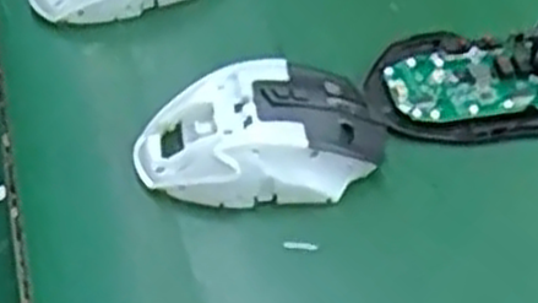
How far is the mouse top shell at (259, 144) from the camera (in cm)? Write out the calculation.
Edges: (136, 140), (386, 140)
Actual span ≈ 11.9 cm
Span in pixels = 386 - 136 = 250 px
Focal length ≈ 940 px
Distance = focal length * actual span / span in pixels = 940 * 11.9 / 250 = 44.7 cm
